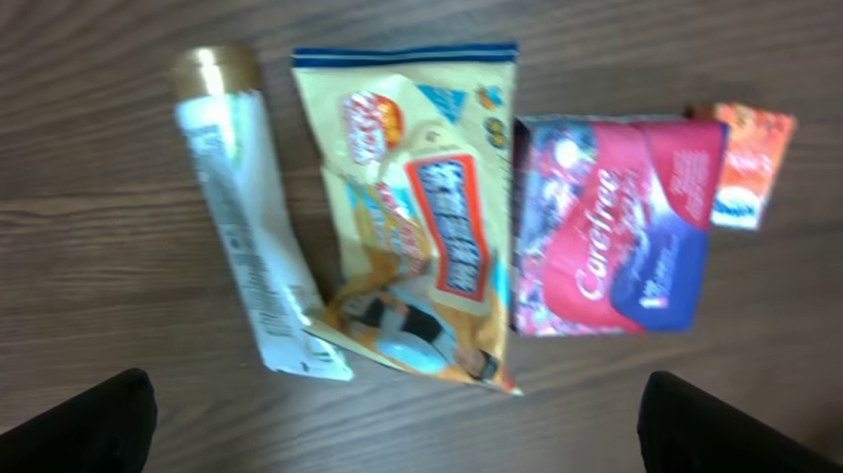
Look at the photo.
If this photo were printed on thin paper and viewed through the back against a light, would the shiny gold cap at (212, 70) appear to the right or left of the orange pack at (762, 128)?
right
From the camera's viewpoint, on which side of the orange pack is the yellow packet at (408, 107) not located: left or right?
right
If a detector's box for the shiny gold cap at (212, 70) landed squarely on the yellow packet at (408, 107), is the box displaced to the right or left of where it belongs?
right
